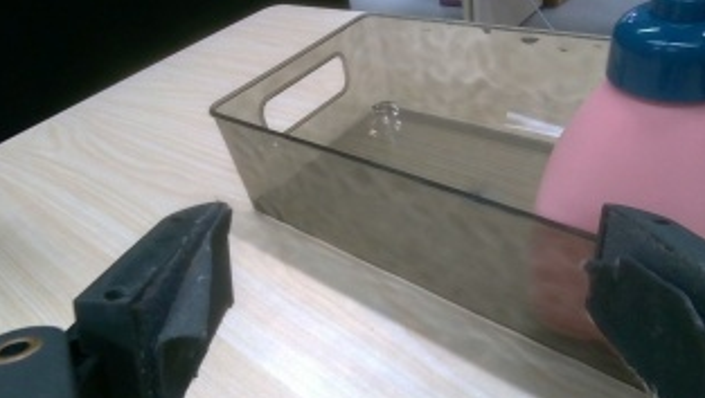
the spot at pixel (43, 172) range from camera: 0.434 meters
the blue pump cap near (681, 48) depth value: 0.133 meters
line length the spot at pixel (514, 369) to the spot at pixel (546, 154): 0.163 meters
the blue pump cap near (681, 48) to the spot at pixel (14, 158) dist: 0.528 meters
the spot at pixel (539, 43) range from camera: 0.300 meters
